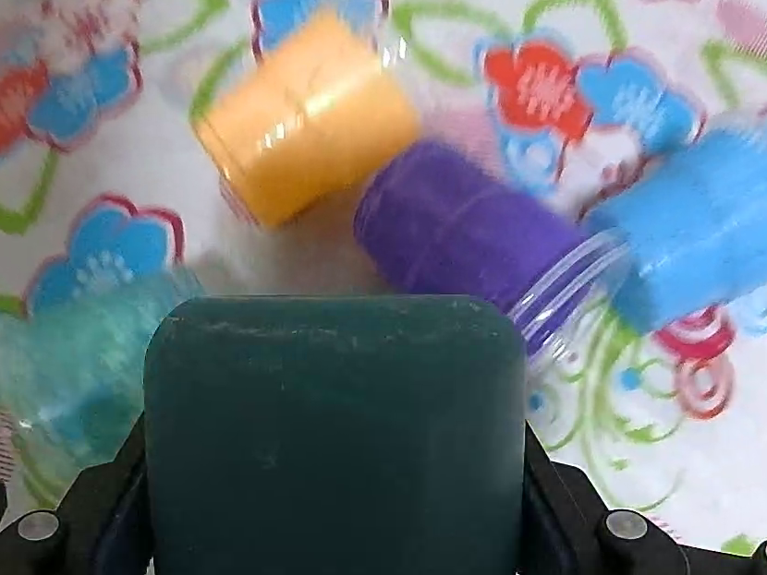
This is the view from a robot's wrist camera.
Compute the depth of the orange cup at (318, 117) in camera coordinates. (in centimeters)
Roughly 19.8 cm.
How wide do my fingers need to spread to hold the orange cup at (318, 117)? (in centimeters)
7.0 cm
